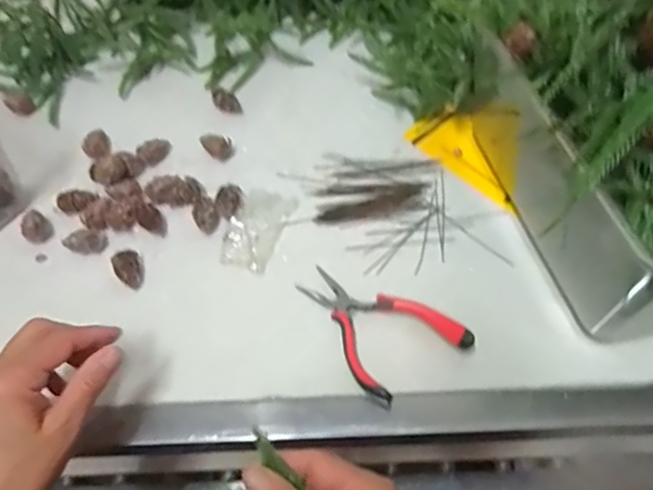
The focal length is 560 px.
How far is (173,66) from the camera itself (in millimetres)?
688

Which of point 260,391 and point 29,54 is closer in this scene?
point 260,391

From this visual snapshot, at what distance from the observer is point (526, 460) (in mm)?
608

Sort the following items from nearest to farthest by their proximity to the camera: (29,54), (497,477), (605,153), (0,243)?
(605,153) → (0,243) → (497,477) → (29,54)

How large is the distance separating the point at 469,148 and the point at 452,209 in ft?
0.270

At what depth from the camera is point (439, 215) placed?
20.93 inches

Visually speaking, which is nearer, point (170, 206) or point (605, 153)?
point (605, 153)

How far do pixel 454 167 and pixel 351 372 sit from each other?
0.801 feet

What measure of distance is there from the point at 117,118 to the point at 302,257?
299 mm

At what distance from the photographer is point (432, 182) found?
1.825ft

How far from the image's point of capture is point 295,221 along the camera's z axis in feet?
1.759

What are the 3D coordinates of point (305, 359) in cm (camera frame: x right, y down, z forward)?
(-1.7, 9.2, 45.3)

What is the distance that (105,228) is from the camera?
0.532 m

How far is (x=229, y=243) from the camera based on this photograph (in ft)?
1.712

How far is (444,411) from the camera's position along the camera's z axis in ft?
1.406

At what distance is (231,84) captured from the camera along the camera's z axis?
26.15 inches

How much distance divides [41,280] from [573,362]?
0.462m

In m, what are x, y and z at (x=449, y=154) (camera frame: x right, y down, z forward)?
(0.126, -0.092, 0.575)

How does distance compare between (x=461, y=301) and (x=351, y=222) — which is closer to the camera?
(x=461, y=301)

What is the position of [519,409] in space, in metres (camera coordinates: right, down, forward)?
(0.146, 0.124, 0.424)

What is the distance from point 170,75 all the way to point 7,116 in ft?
0.617

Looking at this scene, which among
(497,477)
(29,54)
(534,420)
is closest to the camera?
(534,420)

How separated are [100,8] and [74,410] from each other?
0.569 m
